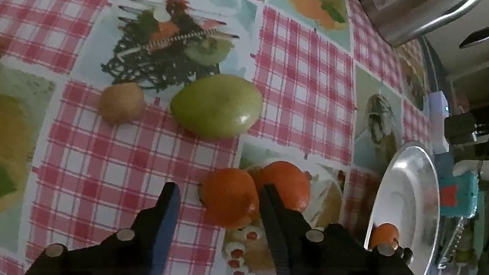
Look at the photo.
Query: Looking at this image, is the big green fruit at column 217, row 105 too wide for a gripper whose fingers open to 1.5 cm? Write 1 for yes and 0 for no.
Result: 1
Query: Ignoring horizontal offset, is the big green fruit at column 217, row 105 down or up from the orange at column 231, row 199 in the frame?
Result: Up.
